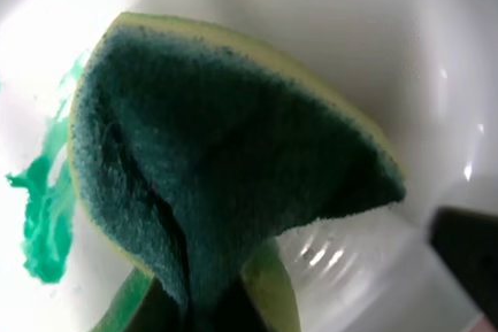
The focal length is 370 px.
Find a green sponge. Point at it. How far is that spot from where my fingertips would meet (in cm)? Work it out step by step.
Where the fingertips would meet: pixel (195, 280), depth ≈ 9.5 cm
Green sponge: pixel (225, 153), depth ≈ 7.8 cm
Ahead = object depth - fingertip depth = 7.8 - 9.5 = -1.7 cm
Right of the fingertips ≈ 0.6 cm
Down from the fingertips ≈ -3.3 cm
Straight-line distance = √(ahead² + right² + down²) = √((-1.7)² + 0.6² + (-3.3)²) = 3.8 cm
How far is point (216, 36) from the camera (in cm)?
8.5
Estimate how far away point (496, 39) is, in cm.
10.0
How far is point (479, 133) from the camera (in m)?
0.114
